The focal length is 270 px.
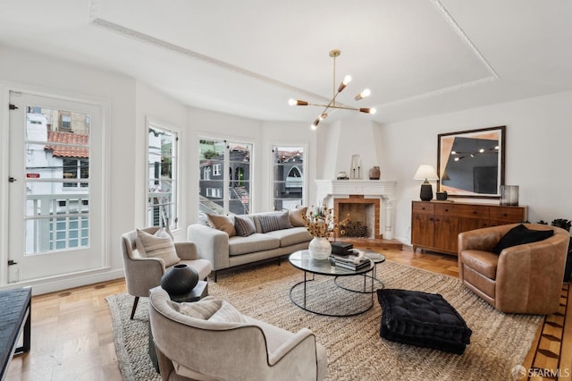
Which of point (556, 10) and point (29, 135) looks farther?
point (29, 135)

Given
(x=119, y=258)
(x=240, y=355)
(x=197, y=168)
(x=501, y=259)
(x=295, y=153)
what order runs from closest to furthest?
(x=240, y=355) → (x=501, y=259) → (x=119, y=258) → (x=197, y=168) → (x=295, y=153)

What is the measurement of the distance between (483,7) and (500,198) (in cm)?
325

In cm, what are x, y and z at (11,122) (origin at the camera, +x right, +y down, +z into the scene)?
(-292, -73, 290)

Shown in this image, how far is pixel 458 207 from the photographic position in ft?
14.5

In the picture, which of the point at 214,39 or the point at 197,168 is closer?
the point at 214,39

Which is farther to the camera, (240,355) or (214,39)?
(214,39)

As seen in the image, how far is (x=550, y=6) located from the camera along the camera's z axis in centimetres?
202

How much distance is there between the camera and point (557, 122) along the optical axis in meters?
3.90

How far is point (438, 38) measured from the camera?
2547mm

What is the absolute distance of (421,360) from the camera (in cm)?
198

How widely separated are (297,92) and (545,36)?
272 centimetres

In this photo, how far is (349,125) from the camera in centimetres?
585

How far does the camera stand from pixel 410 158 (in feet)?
18.1

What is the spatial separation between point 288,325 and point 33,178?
3.20 m

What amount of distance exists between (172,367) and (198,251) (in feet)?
8.43

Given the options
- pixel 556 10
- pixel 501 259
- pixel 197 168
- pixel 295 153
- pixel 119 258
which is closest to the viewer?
pixel 556 10

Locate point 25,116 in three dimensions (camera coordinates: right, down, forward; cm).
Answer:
(-286, -81, 299)

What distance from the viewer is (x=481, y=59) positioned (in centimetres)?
294

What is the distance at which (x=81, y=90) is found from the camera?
3.27 metres

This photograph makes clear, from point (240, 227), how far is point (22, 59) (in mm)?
3118

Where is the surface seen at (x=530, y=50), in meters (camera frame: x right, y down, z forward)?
(2.41, -1.38, 2.69)

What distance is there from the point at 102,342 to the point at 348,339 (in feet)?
6.51
